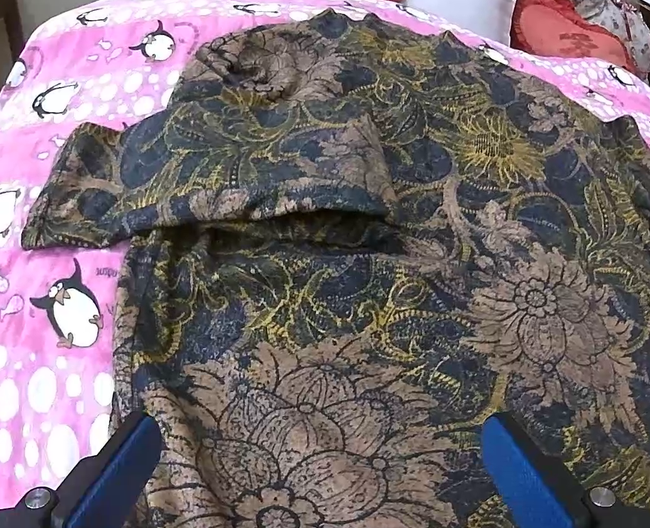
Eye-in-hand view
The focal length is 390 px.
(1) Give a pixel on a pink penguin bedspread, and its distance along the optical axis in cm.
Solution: (8, 385), 14.3 centimetres
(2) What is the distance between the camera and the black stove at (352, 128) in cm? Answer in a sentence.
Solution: This image doesn't seem to have a black stove in it.
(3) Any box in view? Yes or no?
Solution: No
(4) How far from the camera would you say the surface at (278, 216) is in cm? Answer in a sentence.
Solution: Its depth is about 20.3 centimetres.
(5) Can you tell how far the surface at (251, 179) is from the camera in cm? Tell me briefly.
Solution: Looks like 20.6 centimetres.
